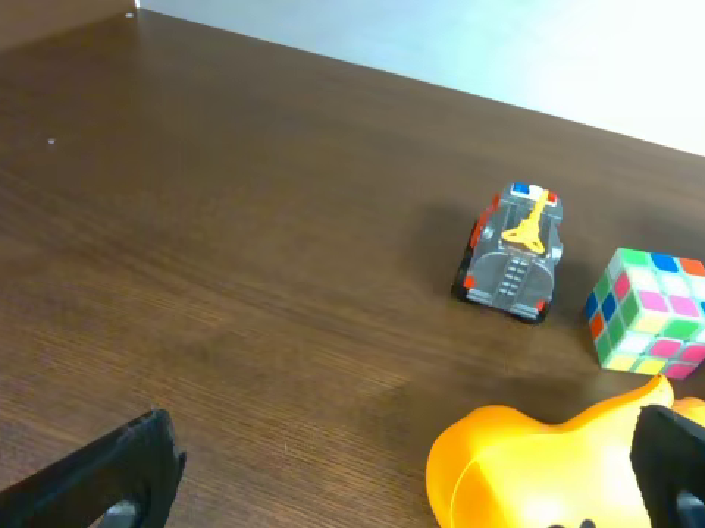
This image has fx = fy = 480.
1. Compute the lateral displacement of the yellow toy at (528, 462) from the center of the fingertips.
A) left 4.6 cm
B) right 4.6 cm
B
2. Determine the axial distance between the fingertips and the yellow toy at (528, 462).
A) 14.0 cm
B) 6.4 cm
B
